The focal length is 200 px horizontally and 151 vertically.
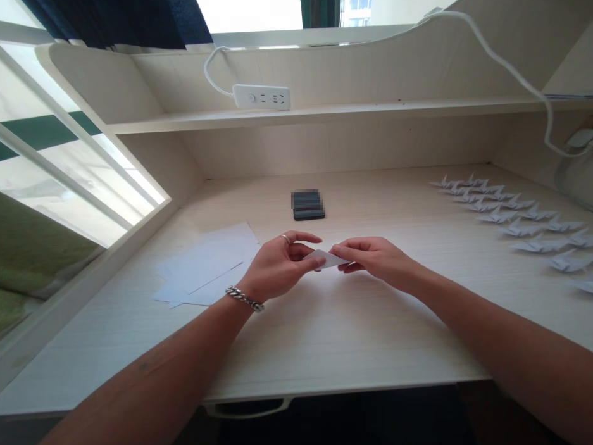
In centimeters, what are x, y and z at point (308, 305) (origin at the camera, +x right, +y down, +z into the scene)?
(1.9, 16.0, 28.5)

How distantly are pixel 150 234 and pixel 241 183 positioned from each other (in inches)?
12.44

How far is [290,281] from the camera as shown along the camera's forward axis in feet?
0.746

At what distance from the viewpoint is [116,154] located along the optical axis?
1.755ft

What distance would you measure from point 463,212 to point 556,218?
0.491 ft

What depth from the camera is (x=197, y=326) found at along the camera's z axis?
203mm

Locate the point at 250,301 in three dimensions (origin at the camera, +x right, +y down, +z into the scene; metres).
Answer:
(-0.049, 0.115, 0.223)

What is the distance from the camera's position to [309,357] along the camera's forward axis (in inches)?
9.08

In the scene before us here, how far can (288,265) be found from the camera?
0.773 ft

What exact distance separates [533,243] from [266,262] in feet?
1.504

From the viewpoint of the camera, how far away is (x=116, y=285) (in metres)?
0.352

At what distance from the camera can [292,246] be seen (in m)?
0.280

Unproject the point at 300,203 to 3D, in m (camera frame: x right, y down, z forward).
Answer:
(0.012, -0.062, 0.493)

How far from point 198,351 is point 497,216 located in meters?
0.563

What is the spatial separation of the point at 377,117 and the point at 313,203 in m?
0.386

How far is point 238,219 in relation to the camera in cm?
48.6

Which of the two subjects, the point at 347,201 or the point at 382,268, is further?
the point at 347,201

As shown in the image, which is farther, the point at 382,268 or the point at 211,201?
the point at 211,201

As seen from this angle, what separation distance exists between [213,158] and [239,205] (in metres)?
0.263

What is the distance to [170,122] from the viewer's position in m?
0.443
